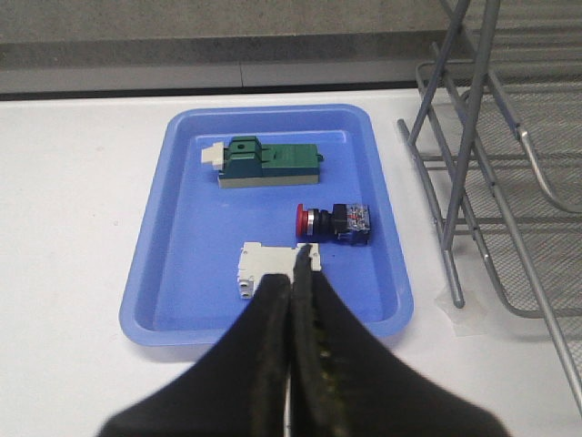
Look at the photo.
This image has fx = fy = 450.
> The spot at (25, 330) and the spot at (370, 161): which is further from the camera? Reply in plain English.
The farther one is the spot at (370, 161).
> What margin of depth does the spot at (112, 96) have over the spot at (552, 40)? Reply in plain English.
About 22.5 centimetres.
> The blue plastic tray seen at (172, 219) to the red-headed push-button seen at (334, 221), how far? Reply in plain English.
Best guess: 17.7 centimetres.
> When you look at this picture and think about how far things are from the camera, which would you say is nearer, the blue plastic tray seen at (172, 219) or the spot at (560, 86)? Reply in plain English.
That's the spot at (560, 86).
